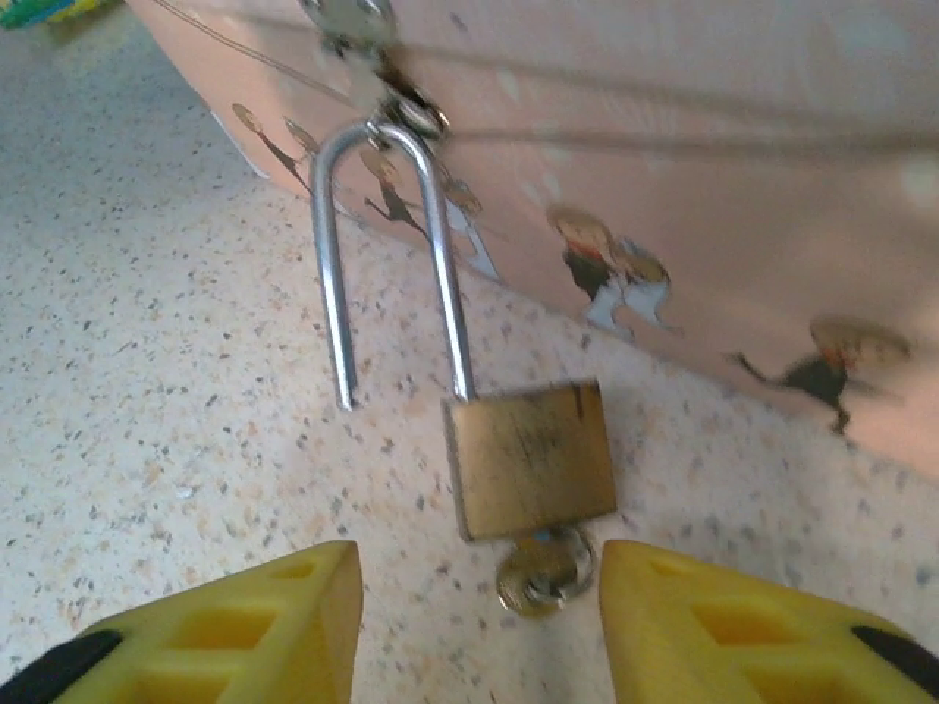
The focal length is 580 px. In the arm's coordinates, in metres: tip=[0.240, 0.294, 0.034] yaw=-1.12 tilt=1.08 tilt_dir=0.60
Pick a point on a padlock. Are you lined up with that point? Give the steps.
Padlock: at (530, 458)
Going straight down, the gripper lands at: (508, 596)
Offset right in the picture ~ 0.009 m
Offset up in the picture ~ 0.019 m
Picture right, in the arm's axes = (cos(yaw), sin(yaw)) = (cos(-1.12), sin(-1.12)) = (0.436, -0.900)
Picture up, in the arm's axes = (-sin(yaw), cos(yaw)) = (0.900, 0.436)
Move = offset right * picture right + offset up * picture up = 0.009 * (0.436, -0.900) + 0.019 * (0.900, 0.436) = (0.021, 0.000) m
New position = tip + move = (0.240, 0.294) + (0.021, 0.000) = (0.261, 0.294) m
Length of the move = sqrt(0.021**2 + 0.000**2) = 0.021 m
Lined up (within 0.02 m)? 0.021 >= 0.02, so no
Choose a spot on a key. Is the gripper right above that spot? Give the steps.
Key: at (542, 568)
Going straight down, the gripper lands at: (508, 596)
Offset right in the picture ~ 0.008 m
Offset up in the picture ~ 0.004 m
Picture right, in the arm's axes = (cos(yaw), sin(yaw)) = (cos(-1.12), sin(-1.12)) = (0.436, -0.900)
Picture up, in the arm's axes = (-sin(yaw), cos(yaw)) = (0.900, 0.436)
Move = offset right * picture right + offset up * picture up = 0.008 * (0.436, -0.900) + 0.004 * (0.900, 0.436) = (0.007, -0.005) m
New position = tip + move = (0.240, 0.294) + (0.007, -0.005) = (0.247, 0.289) m
Length of the move = sqrt(0.007**2 + (-0.005)**2) = 0.009 m
Lined up (within 0.02 m)? 0.009 < 0.02, so yes
